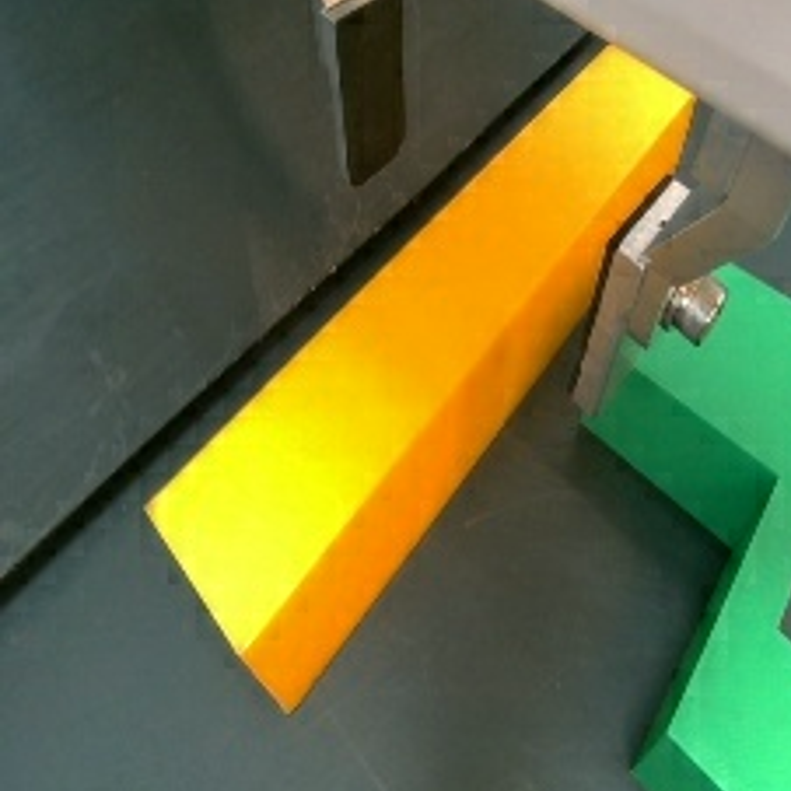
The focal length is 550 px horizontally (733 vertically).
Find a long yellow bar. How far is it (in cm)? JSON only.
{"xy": [302, 509], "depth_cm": 12.1}
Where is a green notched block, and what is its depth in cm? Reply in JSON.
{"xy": [750, 432], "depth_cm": 13.4}
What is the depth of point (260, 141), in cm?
18.5
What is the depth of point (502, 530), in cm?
15.7
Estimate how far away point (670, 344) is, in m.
0.15
